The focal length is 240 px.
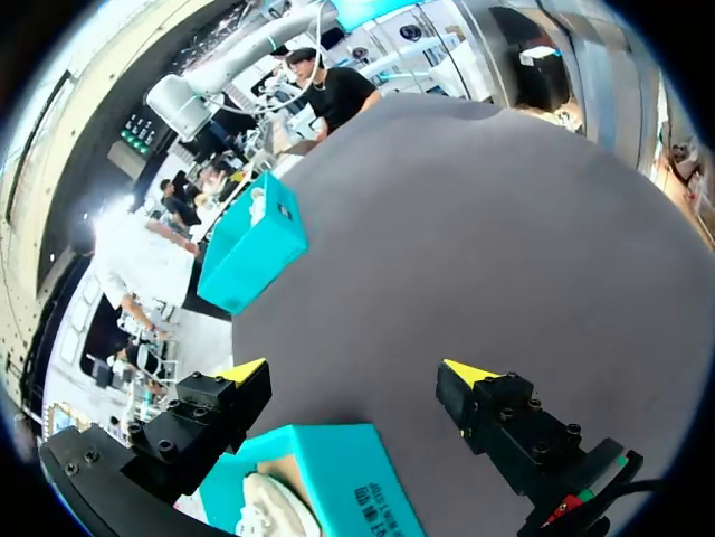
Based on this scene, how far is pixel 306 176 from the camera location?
81.8 centimetres

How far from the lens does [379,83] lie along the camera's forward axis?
3.951 meters

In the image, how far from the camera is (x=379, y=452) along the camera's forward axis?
9.10 inches

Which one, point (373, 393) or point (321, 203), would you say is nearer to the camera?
point (373, 393)

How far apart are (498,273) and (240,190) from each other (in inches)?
84.42

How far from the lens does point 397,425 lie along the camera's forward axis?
0.832ft

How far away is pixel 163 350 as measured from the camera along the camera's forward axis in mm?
3541

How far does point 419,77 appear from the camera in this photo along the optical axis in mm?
2823

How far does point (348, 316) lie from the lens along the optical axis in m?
0.390

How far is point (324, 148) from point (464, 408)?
1010mm

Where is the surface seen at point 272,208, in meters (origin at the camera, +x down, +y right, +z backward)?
(-0.153, -0.195, -0.516)

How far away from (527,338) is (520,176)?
0.277 m

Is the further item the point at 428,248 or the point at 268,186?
the point at 268,186

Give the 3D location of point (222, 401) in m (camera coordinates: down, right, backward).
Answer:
(0.044, -0.046, -0.064)

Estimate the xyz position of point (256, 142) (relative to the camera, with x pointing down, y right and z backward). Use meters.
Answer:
(-2.637, -1.986, -3.922)

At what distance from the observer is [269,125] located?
14.617 ft

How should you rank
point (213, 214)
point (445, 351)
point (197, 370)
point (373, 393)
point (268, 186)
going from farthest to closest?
point (197, 370), point (213, 214), point (268, 186), point (373, 393), point (445, 351)

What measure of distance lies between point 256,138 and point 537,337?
17.708ft

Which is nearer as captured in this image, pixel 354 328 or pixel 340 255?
pixel 354 328

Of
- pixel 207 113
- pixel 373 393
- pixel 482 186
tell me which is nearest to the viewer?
pixel 373 393

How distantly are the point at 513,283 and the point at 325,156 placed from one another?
80.1 centimetres

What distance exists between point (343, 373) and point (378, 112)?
0.933 m

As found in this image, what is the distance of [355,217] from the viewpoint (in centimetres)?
51.0
